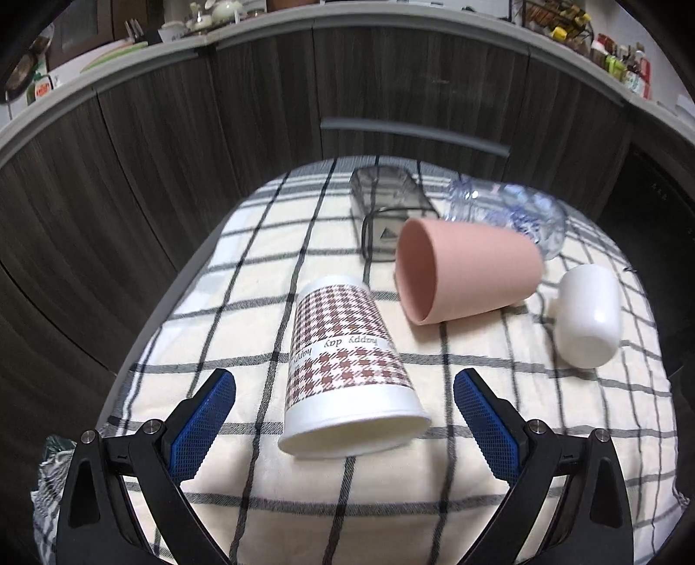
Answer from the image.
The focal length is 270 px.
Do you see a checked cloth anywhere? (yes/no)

yes

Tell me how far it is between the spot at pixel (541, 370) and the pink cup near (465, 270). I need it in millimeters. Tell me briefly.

My estimate is 111 mm.

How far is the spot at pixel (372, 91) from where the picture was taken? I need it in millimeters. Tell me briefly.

Somewhere near 584 mm.

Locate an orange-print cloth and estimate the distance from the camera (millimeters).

The camera can't see the orange-print cloth from here.

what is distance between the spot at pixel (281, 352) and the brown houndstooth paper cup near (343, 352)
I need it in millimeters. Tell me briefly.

Best guess: 82 mm.

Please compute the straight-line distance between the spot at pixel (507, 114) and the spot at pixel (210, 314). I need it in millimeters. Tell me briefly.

It's about 823 mm.

